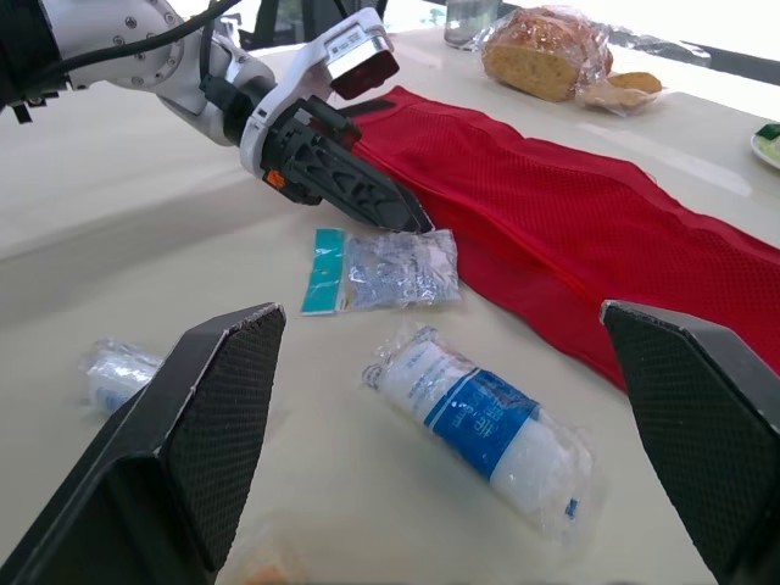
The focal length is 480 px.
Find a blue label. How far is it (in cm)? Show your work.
Position in the image: (483, 411)
Edge pixels: (456, 450), (505, 381)
Apparent size = √((505 - 456)² + (450 - 381)²) = 85 px
True size ≈ 3.5 cm
Depth = focal length · true size / apparent size = 480 · 3.5 / 85 = 19.8 cm
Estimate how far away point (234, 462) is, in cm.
7.4
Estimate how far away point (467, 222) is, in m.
0.32
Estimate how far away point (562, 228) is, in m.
0.31
